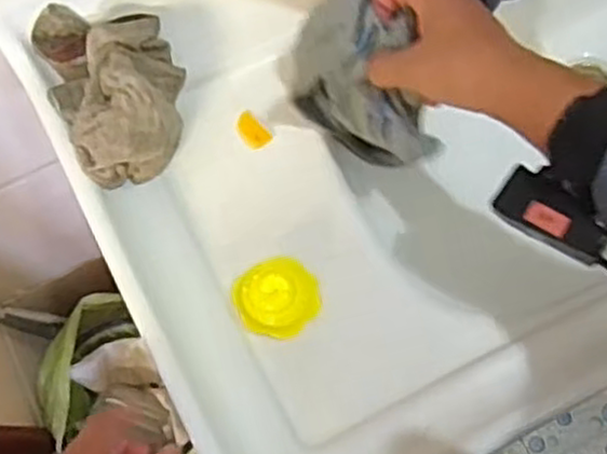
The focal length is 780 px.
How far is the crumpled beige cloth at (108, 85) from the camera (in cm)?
60.2
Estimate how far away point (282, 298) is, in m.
0.58
